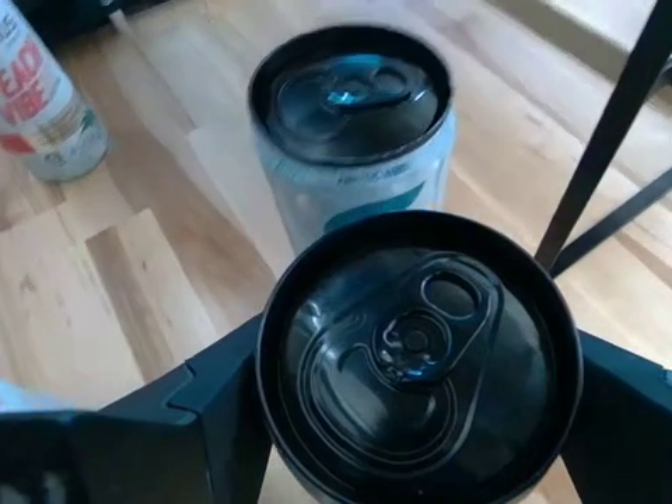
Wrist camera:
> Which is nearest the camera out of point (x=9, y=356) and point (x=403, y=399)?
Point (x=403, y=399)
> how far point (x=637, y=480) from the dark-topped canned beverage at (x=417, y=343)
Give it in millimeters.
40 millimetres
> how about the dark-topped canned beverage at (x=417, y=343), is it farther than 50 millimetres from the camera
Yes
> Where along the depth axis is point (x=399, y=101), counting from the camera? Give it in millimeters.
114 millimetres
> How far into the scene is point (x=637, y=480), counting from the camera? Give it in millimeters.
67 millimetres
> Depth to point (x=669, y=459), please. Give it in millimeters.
60 millimetres
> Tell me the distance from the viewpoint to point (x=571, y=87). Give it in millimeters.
327 millimetres
